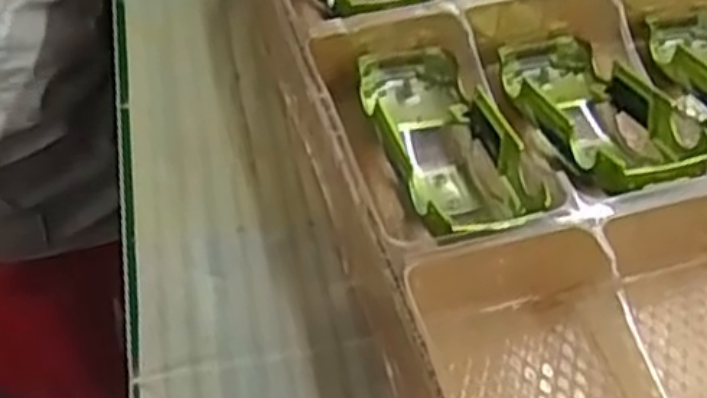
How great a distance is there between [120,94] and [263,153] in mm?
103

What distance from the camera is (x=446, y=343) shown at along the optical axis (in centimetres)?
38.1

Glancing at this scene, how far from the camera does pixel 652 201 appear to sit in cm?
37.9

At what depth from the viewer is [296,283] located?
0.411 metres

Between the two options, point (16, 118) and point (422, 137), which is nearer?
point (422, 137)

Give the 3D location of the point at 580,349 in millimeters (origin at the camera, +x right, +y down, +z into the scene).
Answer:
(92, 61, 383)

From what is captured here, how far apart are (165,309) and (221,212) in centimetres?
5.6

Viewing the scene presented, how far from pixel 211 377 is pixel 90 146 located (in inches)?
15.21

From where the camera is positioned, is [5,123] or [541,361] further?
[5,123]

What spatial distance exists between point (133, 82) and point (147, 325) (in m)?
0.160

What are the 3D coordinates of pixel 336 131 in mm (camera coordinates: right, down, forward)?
(-7, -29, 405)

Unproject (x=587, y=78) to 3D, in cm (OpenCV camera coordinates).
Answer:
(12.3, -6.3, 49.4)

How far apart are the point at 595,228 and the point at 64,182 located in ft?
1.537

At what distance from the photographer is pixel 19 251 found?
0.745m

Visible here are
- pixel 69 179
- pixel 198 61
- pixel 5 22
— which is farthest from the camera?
pixel 69 179

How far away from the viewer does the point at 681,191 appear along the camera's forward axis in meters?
0.382

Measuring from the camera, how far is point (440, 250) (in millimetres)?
364

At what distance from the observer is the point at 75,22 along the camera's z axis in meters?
0.692

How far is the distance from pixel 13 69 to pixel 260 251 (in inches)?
12.74

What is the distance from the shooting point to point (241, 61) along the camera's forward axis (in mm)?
512

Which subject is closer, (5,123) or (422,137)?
(422,137)

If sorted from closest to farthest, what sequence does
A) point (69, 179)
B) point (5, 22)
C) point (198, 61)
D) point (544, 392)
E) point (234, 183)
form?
point (544, 392)
point (234, 183)
point (198, 61)
point (5, 22)
point (69, 179)

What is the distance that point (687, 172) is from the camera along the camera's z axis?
1.288ft
